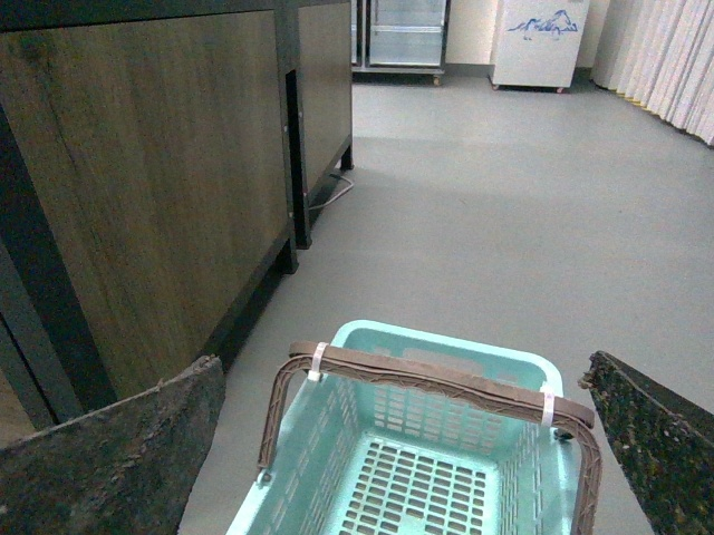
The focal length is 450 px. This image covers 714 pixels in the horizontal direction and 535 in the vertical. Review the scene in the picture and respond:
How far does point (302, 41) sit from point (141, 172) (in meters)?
0.646

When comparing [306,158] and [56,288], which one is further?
[306,158]

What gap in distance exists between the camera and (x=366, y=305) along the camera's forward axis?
0.902 meters

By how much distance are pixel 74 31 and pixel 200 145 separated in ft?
0.763

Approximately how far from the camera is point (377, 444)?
2.111 feet

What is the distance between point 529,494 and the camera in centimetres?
47.7

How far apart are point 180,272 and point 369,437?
35.4 cm

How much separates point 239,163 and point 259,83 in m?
0.168

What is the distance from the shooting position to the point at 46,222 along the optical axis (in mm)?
369

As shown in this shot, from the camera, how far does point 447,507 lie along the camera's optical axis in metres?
0.564

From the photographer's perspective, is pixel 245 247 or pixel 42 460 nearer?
pixel 42 460

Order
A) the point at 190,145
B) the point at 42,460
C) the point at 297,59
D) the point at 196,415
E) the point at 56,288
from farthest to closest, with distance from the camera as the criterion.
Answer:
the point at 297,59 > the point at 190,145 > the point at 56,288 > the point at 196,415 > the point at 42,460

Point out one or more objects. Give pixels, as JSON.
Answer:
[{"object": "white chest freezer", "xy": [540, 45]}]

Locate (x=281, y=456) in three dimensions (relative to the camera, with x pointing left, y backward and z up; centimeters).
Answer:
(7.0, -41.5, -17.1)

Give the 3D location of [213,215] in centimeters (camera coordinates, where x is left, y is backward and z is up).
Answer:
(21.4, -66.5, 8.7)

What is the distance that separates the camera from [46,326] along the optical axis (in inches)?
14.81

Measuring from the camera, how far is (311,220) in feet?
4.016

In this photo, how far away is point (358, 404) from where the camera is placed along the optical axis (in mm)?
626
